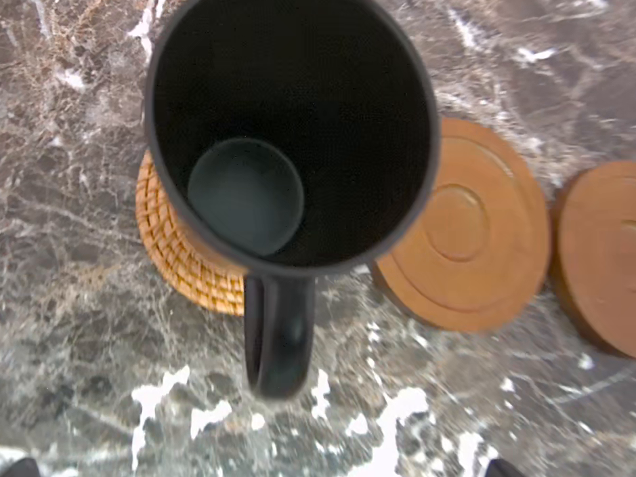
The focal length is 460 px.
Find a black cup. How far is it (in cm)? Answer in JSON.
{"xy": [293, 121], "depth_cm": 20.2}
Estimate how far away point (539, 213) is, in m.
0.255
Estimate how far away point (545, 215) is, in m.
0.255
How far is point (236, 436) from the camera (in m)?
0.214
